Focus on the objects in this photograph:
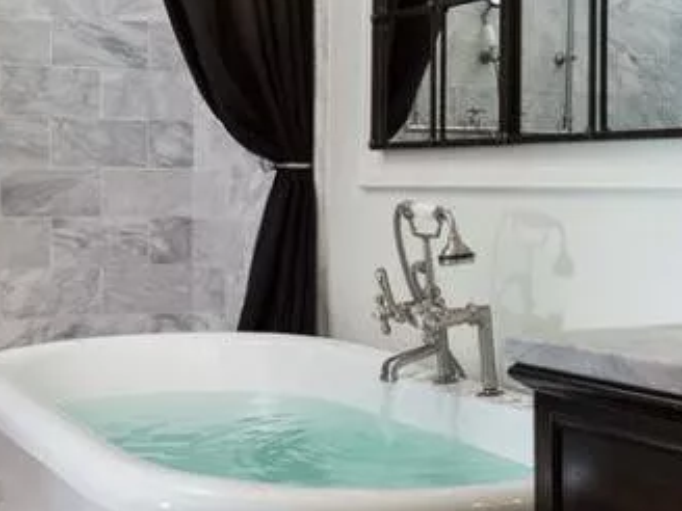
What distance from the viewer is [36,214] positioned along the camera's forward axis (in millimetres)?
4528

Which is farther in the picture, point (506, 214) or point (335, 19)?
point (335, 19)

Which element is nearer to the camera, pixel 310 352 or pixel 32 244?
pixel 310 352

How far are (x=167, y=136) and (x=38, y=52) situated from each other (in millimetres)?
495

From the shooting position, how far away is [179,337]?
139 inches

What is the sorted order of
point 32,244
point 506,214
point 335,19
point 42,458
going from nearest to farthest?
point 42,458
point 506,214
point 335,19
point 32,244

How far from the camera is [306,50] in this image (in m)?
3.80

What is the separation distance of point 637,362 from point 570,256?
4.31 feet

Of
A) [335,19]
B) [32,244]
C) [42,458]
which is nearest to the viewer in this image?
[42,458]

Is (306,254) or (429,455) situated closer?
(429,455)

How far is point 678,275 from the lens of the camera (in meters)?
2.41

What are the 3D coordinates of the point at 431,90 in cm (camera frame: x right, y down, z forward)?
(21, -39, 328)

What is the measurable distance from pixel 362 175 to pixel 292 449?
0.89m

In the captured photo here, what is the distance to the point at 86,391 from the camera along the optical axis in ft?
11.1

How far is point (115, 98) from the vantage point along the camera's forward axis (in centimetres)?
463

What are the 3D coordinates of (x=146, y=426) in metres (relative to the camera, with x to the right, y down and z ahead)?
(-0.43, 0.38, 3.21)

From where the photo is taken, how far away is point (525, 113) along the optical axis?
9.54 feet

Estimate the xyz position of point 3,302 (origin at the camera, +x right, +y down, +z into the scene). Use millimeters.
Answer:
(-1052, 143, 4496)

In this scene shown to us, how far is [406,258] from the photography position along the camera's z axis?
3060mm

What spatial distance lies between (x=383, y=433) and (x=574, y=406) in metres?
1.40

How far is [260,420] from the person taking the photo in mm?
3229

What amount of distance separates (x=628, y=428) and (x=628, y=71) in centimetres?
121

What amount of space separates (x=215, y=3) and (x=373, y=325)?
93 centimetres
